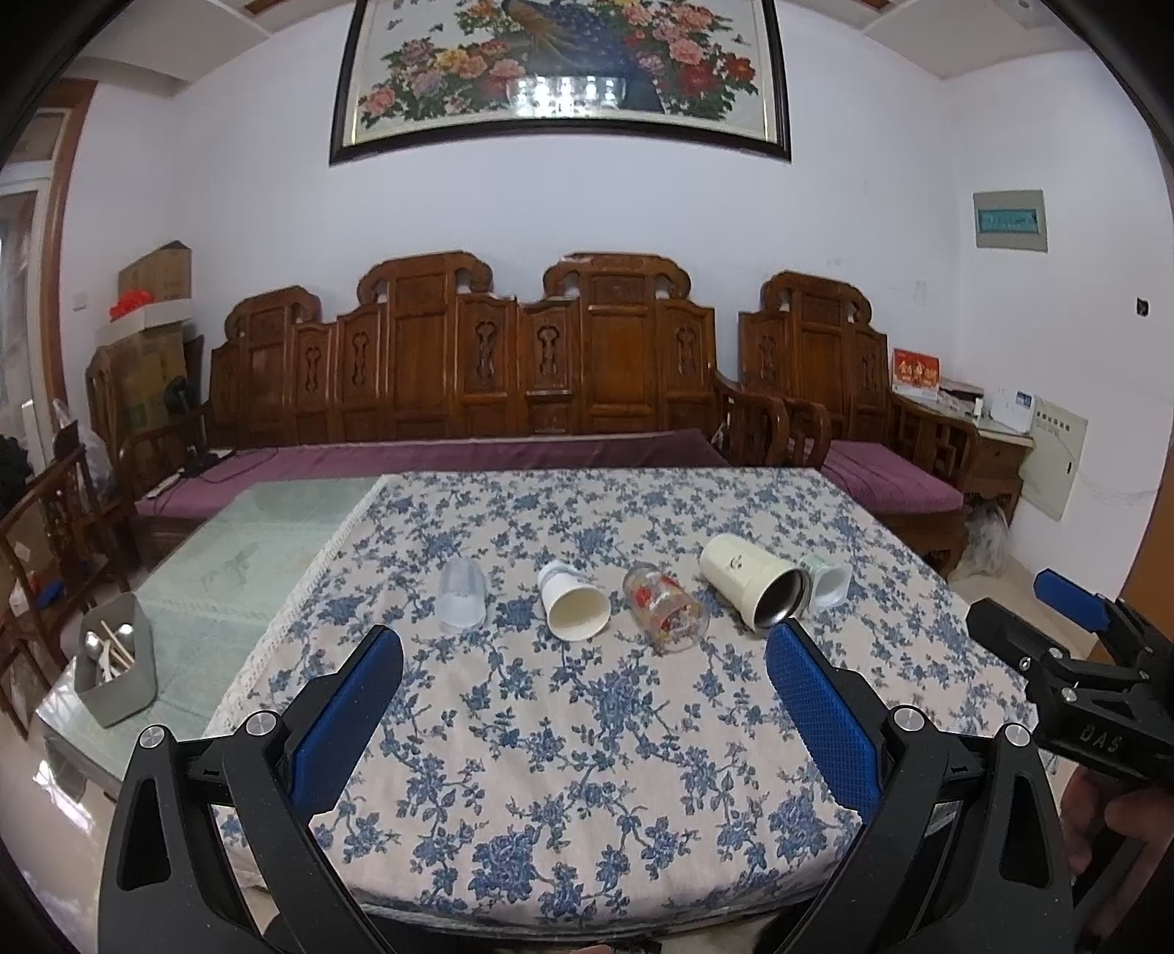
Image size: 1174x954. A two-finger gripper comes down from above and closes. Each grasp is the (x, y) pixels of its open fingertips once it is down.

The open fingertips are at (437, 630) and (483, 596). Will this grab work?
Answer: No

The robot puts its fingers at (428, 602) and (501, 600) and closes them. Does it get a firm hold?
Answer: Yes

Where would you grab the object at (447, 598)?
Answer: [[429, 598], [501, 595]]

